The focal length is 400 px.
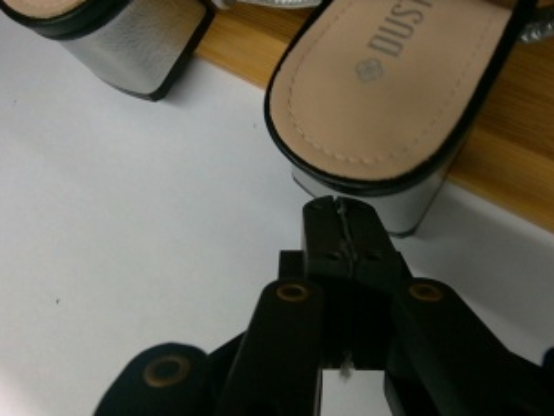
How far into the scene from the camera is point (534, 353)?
12.8 centimetres

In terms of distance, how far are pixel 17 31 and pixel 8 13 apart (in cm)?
11.4

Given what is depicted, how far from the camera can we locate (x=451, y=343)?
5.7 centimetres

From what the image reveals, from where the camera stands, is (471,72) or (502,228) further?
(502,228)

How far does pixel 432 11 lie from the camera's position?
0.112m

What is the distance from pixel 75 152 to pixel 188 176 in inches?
2.69

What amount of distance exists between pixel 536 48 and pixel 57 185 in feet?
0.731

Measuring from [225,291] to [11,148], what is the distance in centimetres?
15.0

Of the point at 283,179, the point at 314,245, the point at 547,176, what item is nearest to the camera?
the point at 314,245

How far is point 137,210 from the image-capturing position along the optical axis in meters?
0.188

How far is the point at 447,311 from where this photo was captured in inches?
2.54

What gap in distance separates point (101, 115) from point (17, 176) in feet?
0.193

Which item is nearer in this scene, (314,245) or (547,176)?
(314,245)

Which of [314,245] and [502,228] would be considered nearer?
[314,245]

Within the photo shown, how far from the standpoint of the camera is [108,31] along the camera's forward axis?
0.148 meters

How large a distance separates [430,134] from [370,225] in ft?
0.106

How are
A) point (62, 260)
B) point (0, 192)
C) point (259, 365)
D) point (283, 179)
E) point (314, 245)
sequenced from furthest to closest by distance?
point (0, 192) → point (62, 260) → point (283, 179) → point (314, 245) → point (259, 365)

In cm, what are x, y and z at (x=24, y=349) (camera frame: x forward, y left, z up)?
(19.7, 12.1, -6.8)

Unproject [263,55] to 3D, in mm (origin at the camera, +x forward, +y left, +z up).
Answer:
(170, 6, 65)

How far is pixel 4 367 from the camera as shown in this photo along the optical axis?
0.654 feet

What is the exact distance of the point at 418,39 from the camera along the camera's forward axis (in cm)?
11.0

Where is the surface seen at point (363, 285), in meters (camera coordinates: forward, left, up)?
(0.076, -0.017, -0.015)

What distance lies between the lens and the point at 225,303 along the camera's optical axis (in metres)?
0.166
